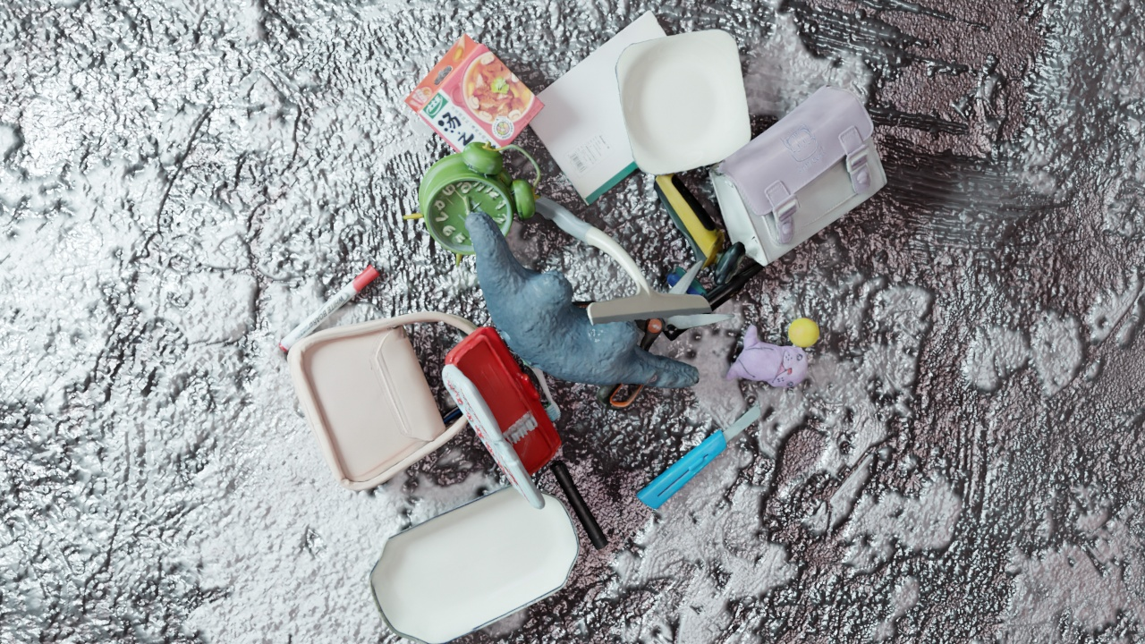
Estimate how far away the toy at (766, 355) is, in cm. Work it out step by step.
Edge pixels: (741, 351), (804, 378)
Real size parallel to the image plane: about 9.2 cm
Size in pixels = sqrt((804 - 741)^2 + (378 - 351)^2) = 69 px
Focal length: about 820 px
Depth = focal length * real size / size in pixels = 820 * 9.2 / 69 = 109.3 cm
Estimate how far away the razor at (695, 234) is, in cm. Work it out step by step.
Edge pixels: (659, 175), (733, 272)
Real size parallel to the image plane: about 15.6 cm
Size in pixels = sqrt((733 - 659)^2 + (272 - 175)^2) = 122 px
Depth = focal length * real size / size in pixels = 820 * 15.6 / 122 = 104.9 cm
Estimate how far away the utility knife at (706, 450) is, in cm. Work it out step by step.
Edge pixels: (643, 503), (760, 407)
Real size parallel to the image plane: about 20.4 cm
Size in pixels = sqrt((760 - 643)^2 + (503 - 407)^2) = 151 px
Depth = focal length * real size / size in pixels = 820 * 20.4 / 151 = 110.8 cm
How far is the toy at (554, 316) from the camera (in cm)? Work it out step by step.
Edge pixels: (467, 215), (695, 383)
Real size parallel to the image plane: about 33.7 cm
Size in pixels = sqrt((695 - 467)^2 + (383 - 215)^2) = 283 px
Depth = focal length * real size / size in pixels = 820 * 33.7 / 283 = 97.6 cm
